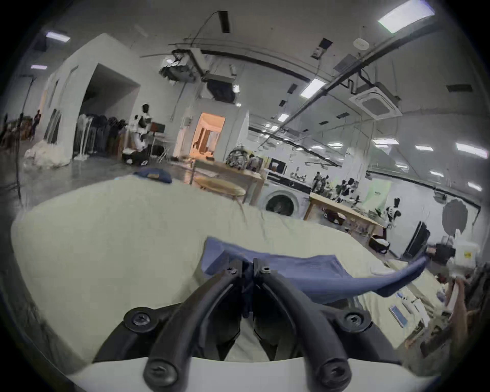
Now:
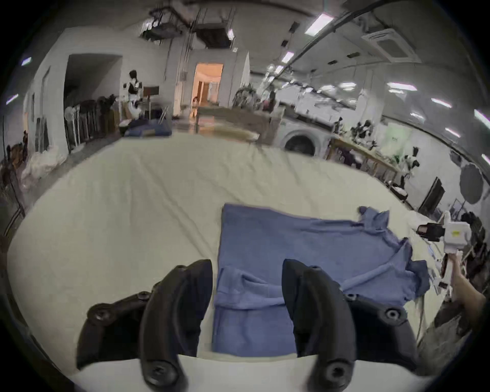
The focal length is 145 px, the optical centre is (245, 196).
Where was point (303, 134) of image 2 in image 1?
[284, 194]
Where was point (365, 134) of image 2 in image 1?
[348, 191]
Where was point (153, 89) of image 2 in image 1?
[160, 127]
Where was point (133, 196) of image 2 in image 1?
[142, 227]
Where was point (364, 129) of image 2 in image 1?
[348, 187]
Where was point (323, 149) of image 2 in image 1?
[301, 208]
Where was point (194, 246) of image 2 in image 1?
[181, 267]
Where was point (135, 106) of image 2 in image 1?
[141, 139]
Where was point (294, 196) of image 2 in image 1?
[257, 246]
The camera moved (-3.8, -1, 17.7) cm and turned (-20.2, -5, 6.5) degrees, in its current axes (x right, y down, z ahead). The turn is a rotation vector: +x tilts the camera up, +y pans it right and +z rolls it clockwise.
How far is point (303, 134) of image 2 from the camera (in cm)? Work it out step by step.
Same point in image 1: (284, 194)
Lens distortion: too large to triangulate
Depth by eye: about 131.8 cm
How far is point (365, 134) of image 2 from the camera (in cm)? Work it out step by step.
Same point in image 1: (348, 191)
Lens distortion: too large to triangulate
Depth by eye: about 301.8 cm
